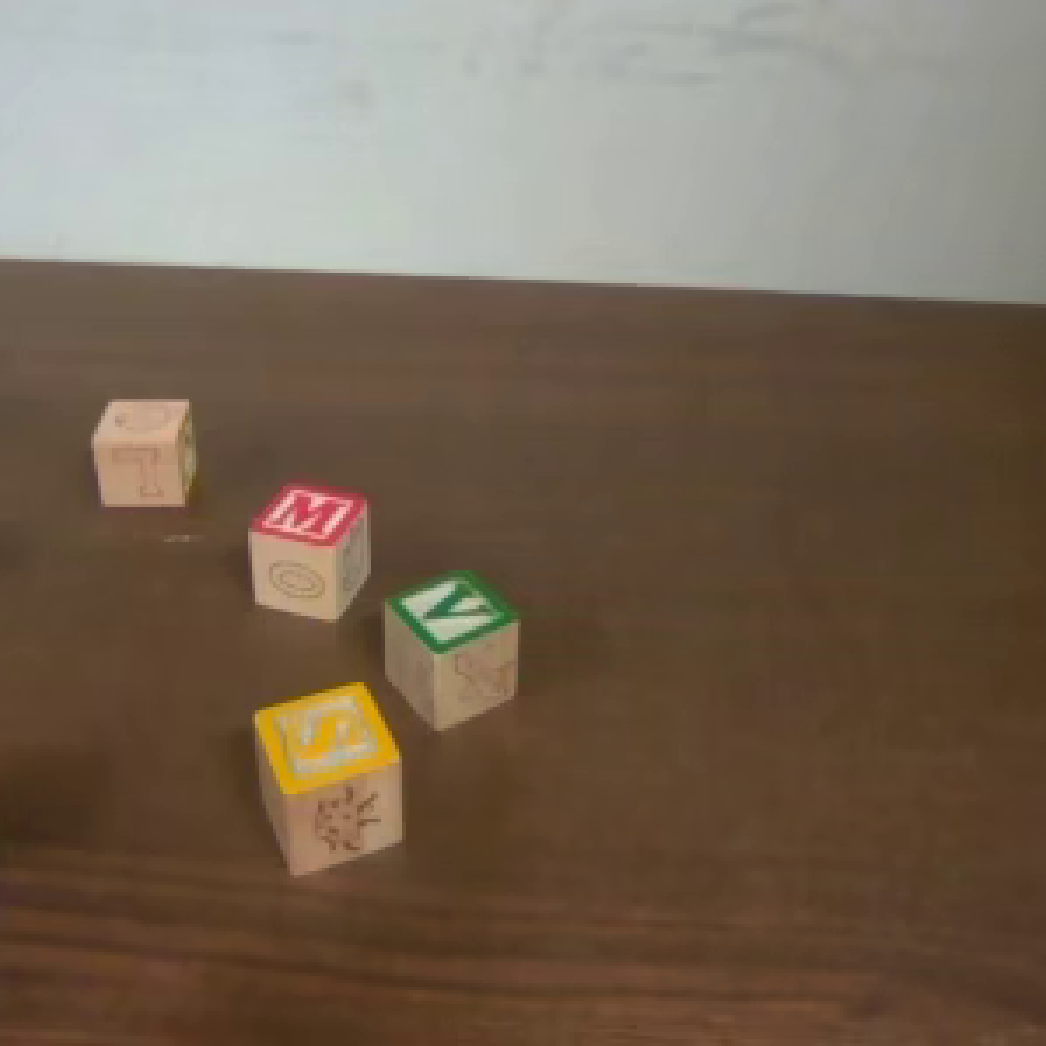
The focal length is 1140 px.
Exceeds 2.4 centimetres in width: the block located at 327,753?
yes
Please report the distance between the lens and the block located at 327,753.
284 millimetres
